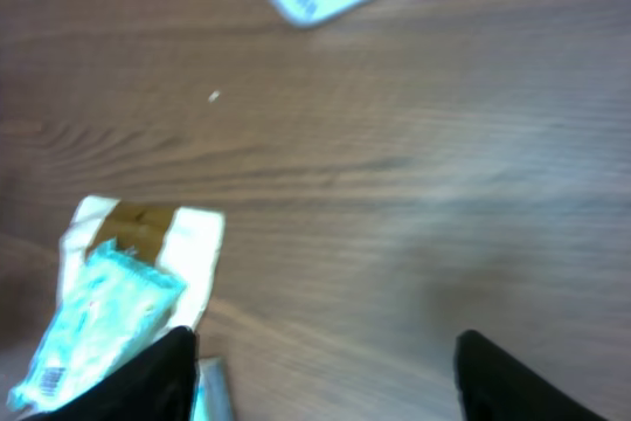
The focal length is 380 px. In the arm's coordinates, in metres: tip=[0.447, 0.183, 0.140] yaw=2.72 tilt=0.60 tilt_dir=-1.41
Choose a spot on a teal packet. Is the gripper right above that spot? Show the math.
Teal packet: pixel (108, 323)
Going straight down, the gripper lands at: (421, 280)
Error right in the image ≈ -0.210 m
Error up in the image ≈ -0.036 m
Image right, in the arm's axes = (cos(yaw), sin(yaw)) = (cos(2.72), sin(2.72)) = (-0.912, 0.409)
Image up, in the arm's axes = (-sin(yaw), cos(yaw)) = (-0.409, -0.912)
Move = error right × image right + error up × image up = -0.210 × (-0.912, 0.409) + (-0.036) × (-0.409, -0.912) = (0.206, -0.053) m
Goal = tip + move = (0.447, 0.183) + (0.206, -0.053) = (0.653, 0.130) m
Distance to move = √(0.206² + (-0.053)²) = 0.213 m
Lined up (within 0.02 m)? 0.213 ≥ 0.02, so no
